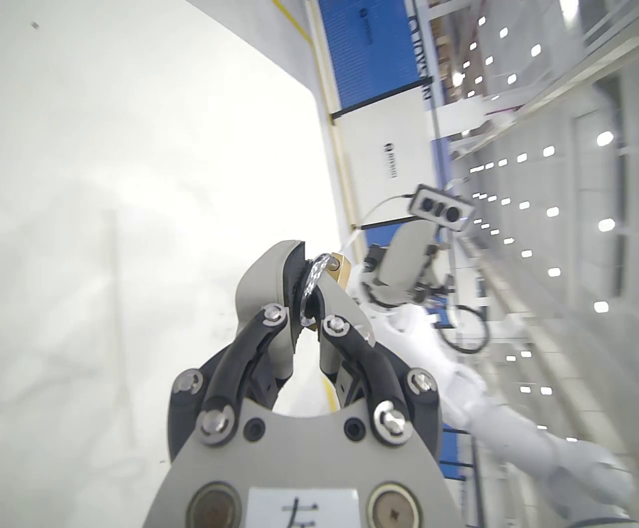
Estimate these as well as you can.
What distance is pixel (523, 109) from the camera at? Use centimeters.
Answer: 496.7 centimeters.
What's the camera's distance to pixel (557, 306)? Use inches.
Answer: I'd estimate 180.8 inches.
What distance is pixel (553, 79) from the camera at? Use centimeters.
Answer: Somewhere near 440.4 centimeters.
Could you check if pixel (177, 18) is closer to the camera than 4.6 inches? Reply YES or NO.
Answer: NO.
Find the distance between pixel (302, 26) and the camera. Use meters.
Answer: It's 2.129 meters away.
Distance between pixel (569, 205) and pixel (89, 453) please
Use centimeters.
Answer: ~665.9 centimeters
